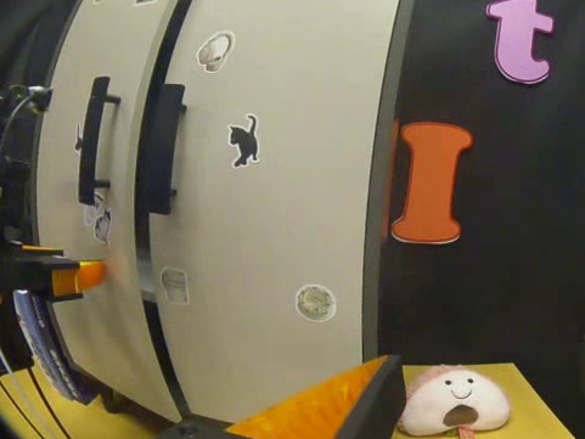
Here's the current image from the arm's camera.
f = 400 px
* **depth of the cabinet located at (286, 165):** 399 mm.
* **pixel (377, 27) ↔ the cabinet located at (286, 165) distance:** 188 mm.
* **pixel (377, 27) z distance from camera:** 360 mm.
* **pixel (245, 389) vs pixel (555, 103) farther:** Pixel (555, 103).
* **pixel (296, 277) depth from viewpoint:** 419 mm.
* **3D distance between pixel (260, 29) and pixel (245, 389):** 476 mm.
